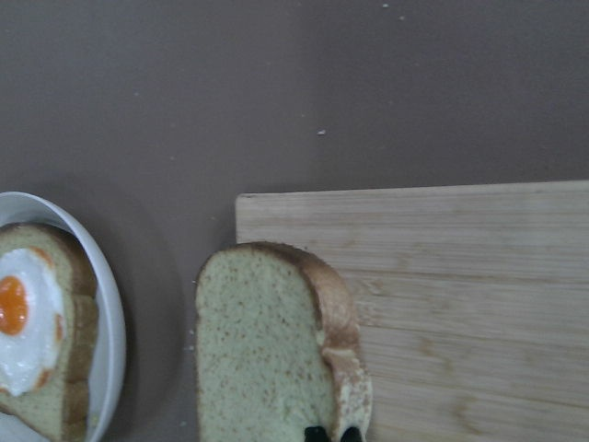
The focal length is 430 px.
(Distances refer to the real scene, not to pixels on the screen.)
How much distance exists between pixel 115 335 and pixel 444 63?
0.244m

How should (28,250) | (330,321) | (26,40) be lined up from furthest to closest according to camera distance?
(26,40) > (28,250) > (330,321)

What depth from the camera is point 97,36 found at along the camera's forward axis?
0.303 meters

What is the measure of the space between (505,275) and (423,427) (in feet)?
0.243

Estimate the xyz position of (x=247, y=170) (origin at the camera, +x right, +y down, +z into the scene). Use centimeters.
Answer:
(-2.8, -2.9, 24.9)

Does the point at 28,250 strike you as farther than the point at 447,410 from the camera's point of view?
Yes

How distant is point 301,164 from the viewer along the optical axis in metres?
0.234

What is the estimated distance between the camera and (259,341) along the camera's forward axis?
15.3 centimetres

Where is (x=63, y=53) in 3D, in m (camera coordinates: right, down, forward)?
(-0.174, -0.124, 0.318)

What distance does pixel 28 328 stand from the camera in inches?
11.28

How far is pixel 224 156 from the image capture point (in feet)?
0.840

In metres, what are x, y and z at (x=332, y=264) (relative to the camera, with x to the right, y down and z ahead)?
(0.018, 0.022, 0.207)

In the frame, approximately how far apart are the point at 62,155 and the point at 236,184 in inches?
6.15

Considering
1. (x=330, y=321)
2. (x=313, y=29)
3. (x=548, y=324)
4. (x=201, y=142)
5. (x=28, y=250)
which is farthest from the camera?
(x=28, y=250)

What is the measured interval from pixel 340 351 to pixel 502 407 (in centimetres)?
7.9

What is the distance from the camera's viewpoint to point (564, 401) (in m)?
0.165

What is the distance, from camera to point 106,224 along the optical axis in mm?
298

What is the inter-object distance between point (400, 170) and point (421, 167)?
0.010 meters

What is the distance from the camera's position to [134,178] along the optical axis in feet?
0.940

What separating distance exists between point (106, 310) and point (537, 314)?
0.235 m

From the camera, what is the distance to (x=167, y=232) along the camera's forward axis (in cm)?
27.4

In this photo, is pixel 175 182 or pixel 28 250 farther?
pixel 28 250
